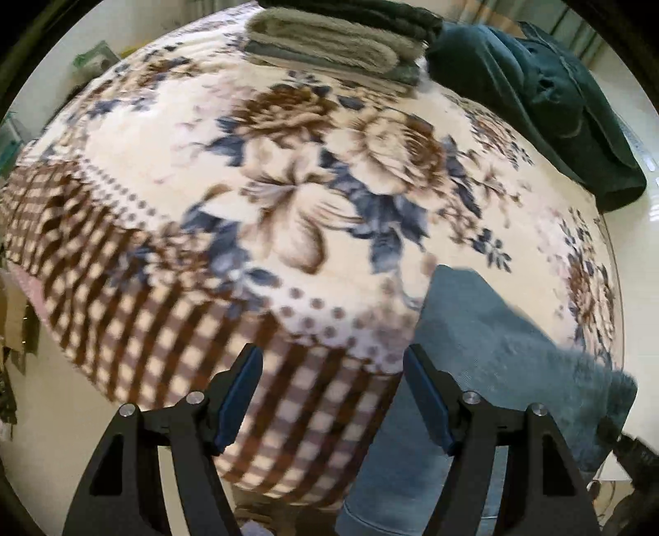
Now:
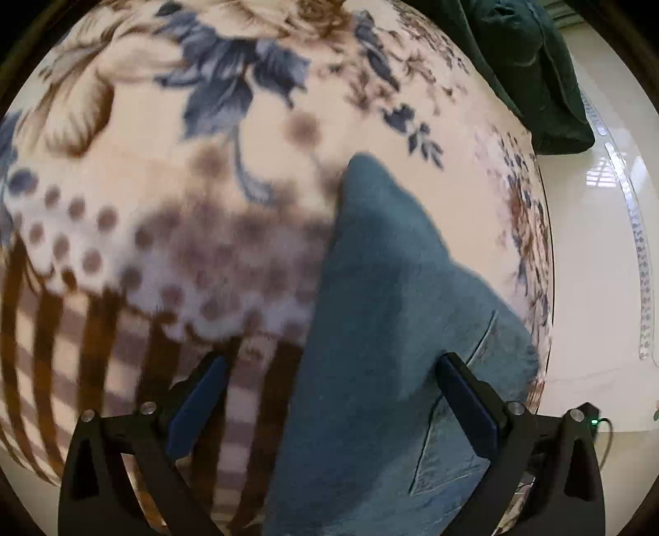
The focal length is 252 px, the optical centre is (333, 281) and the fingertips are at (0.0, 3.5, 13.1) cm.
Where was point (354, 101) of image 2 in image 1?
[455, 238]
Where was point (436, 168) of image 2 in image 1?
[506, 272]
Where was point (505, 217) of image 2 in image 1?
[564, 292]
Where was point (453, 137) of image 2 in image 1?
[519, 240]
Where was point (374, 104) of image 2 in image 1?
[466, 236]
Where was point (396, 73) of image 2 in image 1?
[478, 200]
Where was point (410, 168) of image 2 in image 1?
[487, 274]
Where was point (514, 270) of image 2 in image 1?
[570, 334]
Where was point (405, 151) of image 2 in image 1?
[485, 266]
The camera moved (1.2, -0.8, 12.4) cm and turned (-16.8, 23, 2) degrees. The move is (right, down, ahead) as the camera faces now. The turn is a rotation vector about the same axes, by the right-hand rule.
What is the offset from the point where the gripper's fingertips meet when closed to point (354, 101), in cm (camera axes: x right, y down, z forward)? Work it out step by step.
In image 1: (455, 238)
Lens distortion: too large to triangulate
Depth by eye ≈ 13.6 cm
Right of the camera ≈ 1.4 cm
Down from the camera ≈ -12.0 cm
Offset = (right, down, depth) − fingertips = (1.4, -12.0, 13.6) − (0.0, 3.5, 13.1) = (1.4, -15.5, 0.5) cm
Between the fingers? no
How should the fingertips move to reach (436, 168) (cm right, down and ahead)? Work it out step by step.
In image 1: (506, 272)
Lens distortion: too large to triangulate
Depth by eye ≈ 17.4 cm
Right of the camera ≈ 8.2 cm
Down from the camera ≈ -8.9 cm
Offset = (right, down, depth) − fingertips = (8.2, -8.9, 17.4) − (0.0, 3.5, 13.1) = (8.2, -12.4, 4.3) cm
Between the fingers? no
